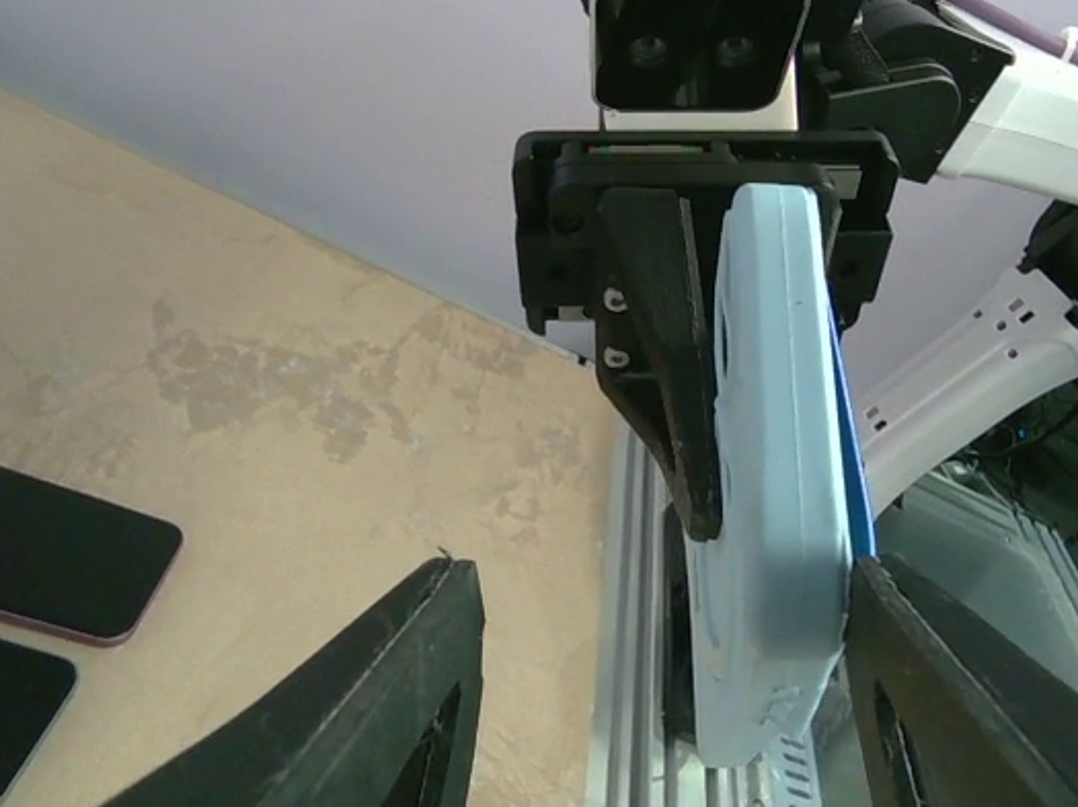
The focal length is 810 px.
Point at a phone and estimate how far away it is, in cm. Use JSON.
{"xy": [81, 561], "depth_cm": 39.1}
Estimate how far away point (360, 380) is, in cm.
59.4
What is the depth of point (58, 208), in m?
0.566
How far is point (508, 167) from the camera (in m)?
0.739
